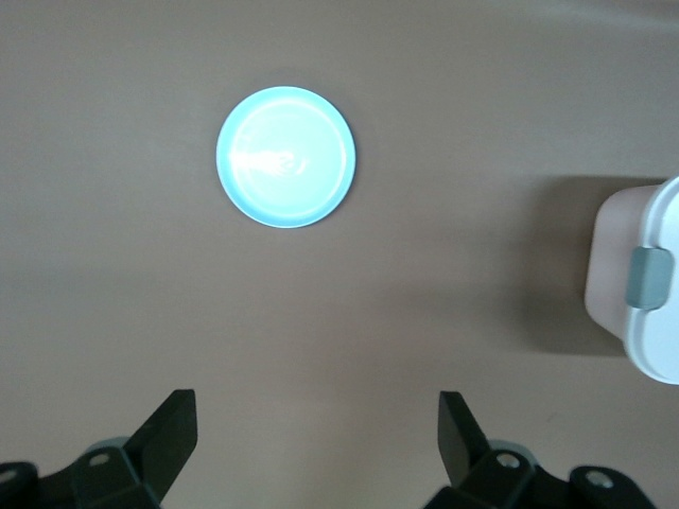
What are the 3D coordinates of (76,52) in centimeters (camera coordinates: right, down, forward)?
(-35.9, -27.9, 55.0)

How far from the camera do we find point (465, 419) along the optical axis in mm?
128

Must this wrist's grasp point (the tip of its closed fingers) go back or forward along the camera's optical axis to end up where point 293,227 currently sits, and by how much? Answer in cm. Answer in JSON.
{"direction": "forward", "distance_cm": 40.5}

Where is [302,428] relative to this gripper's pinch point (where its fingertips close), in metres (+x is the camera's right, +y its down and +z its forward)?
(-0.052, 0.201, 0.470)

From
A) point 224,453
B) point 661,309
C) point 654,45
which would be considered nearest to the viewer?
point 661,309

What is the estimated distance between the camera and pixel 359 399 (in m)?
0.62

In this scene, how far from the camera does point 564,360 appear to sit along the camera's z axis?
605 mm

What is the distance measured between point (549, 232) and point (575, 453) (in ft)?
1.15

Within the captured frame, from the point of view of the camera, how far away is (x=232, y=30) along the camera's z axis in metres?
0.54

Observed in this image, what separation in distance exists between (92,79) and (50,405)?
1.630 ft

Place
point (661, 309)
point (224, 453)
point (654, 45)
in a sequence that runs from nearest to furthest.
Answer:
point (661, 309)
point (654, 45)
point (224, 453)

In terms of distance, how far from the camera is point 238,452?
0.64 m

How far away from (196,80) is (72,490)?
0.56m

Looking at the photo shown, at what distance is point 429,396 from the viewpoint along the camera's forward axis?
0.62 m

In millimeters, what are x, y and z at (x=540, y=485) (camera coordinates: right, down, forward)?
(49, 56, 101)

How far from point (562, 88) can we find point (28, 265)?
79.5cm

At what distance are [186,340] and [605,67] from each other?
27.37 inches

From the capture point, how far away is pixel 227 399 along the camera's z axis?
0.63 meters

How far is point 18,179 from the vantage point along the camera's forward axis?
1.904 feet

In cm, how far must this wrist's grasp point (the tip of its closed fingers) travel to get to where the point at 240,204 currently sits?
44.2

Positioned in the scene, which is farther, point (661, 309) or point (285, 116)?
point (285, 116)

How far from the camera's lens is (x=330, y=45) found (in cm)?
54.1

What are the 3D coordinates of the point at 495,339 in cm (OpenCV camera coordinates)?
(22.5, 11.9, 60.2)

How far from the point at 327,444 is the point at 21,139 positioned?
628mm

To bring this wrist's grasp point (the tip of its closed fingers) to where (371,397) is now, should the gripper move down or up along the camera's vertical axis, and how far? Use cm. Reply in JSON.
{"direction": "down", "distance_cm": 14.7}

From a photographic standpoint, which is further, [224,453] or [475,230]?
[224,453]
